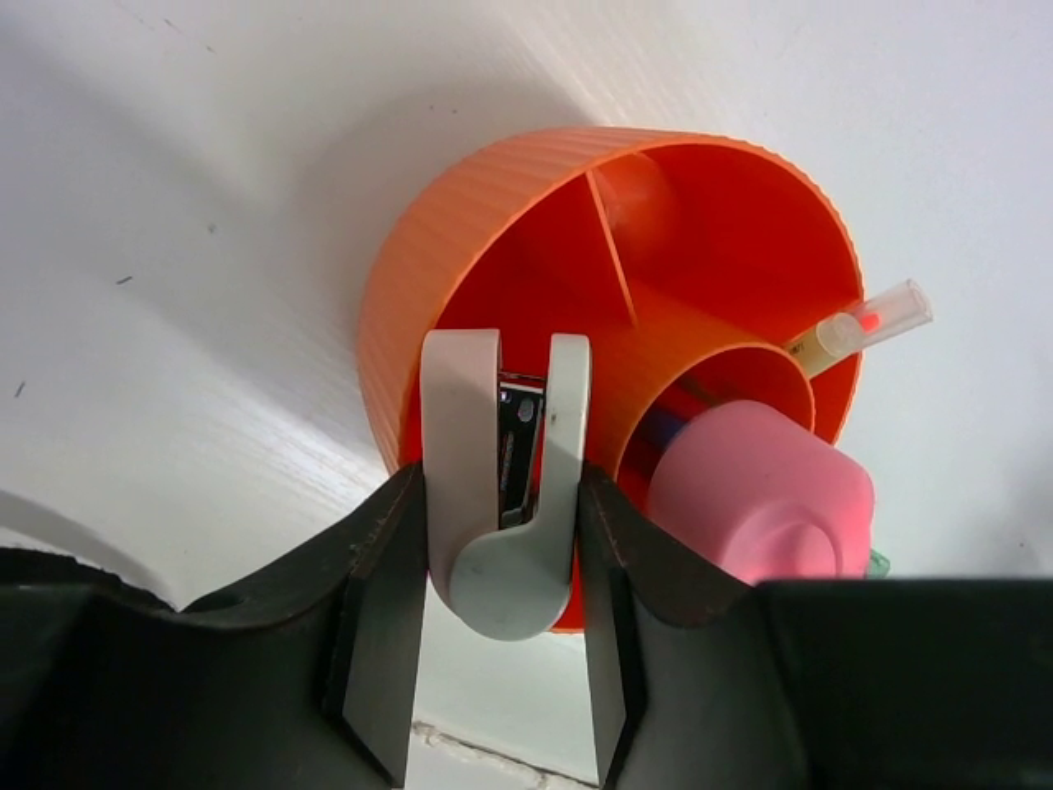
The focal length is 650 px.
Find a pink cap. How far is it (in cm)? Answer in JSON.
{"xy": [751, 489], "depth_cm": 13.9}
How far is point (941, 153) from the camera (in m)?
0.32
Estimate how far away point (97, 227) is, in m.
0.19
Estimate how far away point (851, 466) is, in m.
0.14
